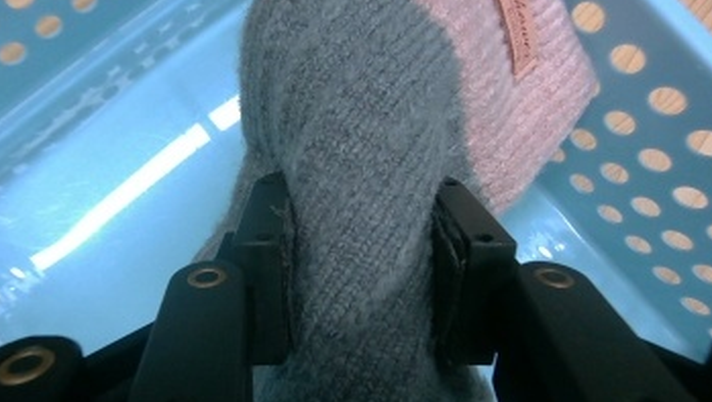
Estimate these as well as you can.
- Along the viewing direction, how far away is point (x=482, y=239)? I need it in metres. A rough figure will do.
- 0.08 metres.
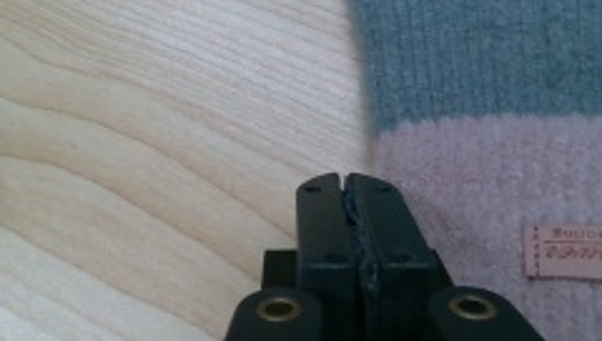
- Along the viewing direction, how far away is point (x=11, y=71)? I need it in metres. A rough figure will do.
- 0.14 metres.
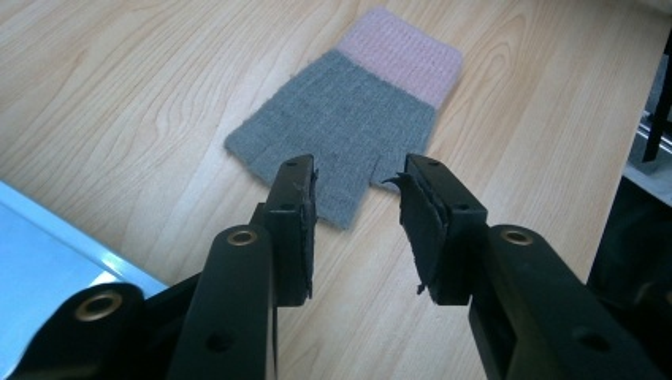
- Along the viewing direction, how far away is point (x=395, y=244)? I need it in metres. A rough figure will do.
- 0.20 metres.
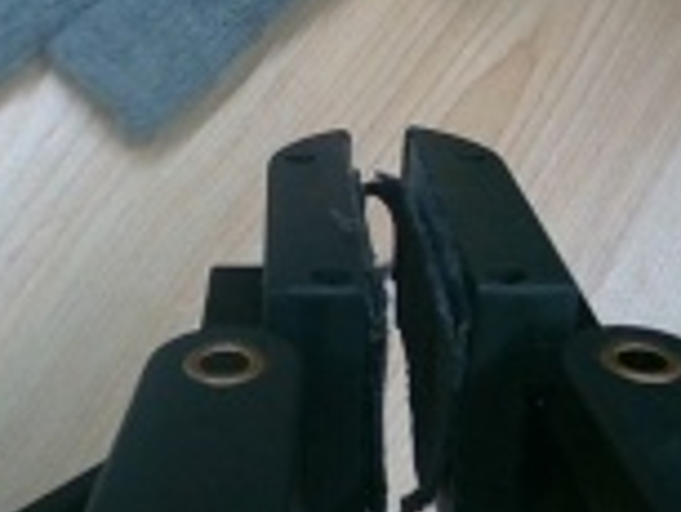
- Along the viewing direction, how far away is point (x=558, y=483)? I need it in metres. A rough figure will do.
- 0.08 metres.
